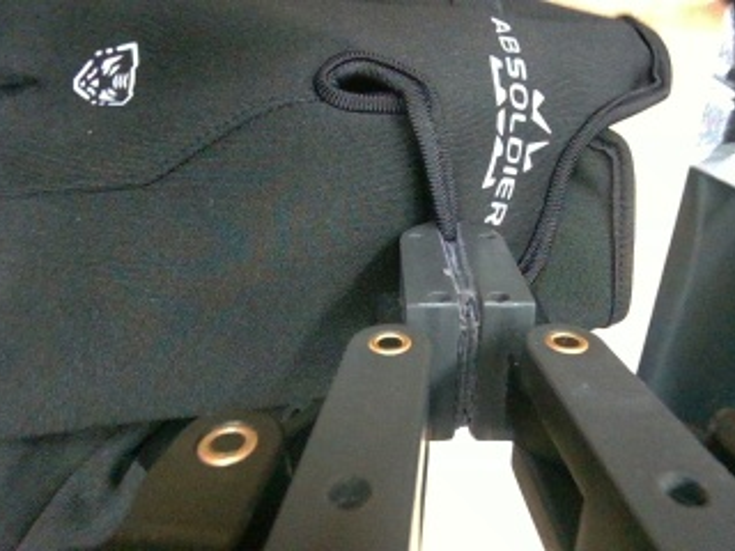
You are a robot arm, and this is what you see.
How much distance separates the camera from the surface at column 157, row 338?
[A] 11.1 centimetres
[B] 15.7 centimetres
A
How much distance separates the camera from the surface at column 488, row 173?
[A] 46.4 centimetres
[B] 12.2 centimetres
[C] 23.8 centimetres
B
How much distance separates the camera from the surface at column 630, row 414?
[A] 5.9 centimetres
[B] 3.6 centimetres
[C] 2.2 centimetres
[D] 1.4 centimetres
A
How much distance separates the camera from the surface at column 426, row 92?
[A] 7.3 centimetres
[B] 10.8 centimetres
B
